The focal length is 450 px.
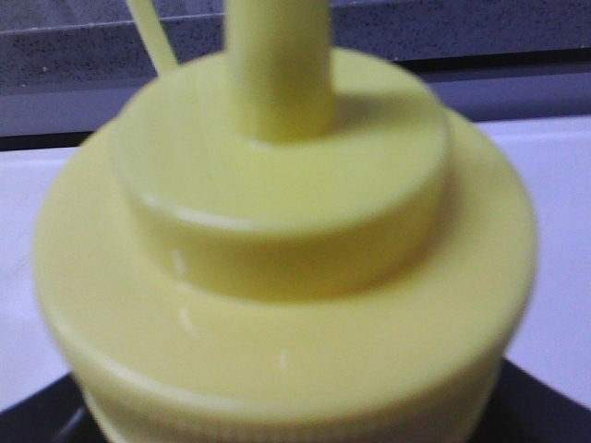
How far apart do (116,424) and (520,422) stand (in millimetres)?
56

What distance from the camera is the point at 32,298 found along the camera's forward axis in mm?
266

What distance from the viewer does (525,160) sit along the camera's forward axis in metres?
0.303

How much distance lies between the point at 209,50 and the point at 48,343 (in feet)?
0.668

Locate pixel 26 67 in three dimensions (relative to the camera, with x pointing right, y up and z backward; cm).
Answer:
(-18.7, 10.0, -32.2)

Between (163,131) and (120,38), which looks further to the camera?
(120,38)

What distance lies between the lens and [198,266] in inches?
2.45

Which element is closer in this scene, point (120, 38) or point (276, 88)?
point (276, 88)

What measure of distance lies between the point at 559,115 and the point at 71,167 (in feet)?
1.169

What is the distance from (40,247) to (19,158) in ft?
1.183

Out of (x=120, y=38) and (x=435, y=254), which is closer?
(x=435, y=254)

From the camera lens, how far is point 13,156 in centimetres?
37.8

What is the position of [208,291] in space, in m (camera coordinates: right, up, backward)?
(-0.012, -0.011, -0.063)

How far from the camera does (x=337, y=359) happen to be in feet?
0.185

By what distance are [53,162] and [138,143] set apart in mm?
340

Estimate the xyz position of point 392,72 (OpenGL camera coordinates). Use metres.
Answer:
(0.018, 0.025, -0.084)

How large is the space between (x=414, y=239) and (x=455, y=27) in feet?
0.856

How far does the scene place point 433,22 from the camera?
0.926ft

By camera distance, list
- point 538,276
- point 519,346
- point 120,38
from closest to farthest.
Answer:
point 519,346 → point 538,276 → point 120,38

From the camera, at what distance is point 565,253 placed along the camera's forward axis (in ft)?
0.810

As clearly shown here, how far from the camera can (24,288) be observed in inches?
10.72

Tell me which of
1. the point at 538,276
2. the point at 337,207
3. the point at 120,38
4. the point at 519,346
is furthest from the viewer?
the point at 120,38

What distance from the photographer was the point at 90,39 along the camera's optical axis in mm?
305
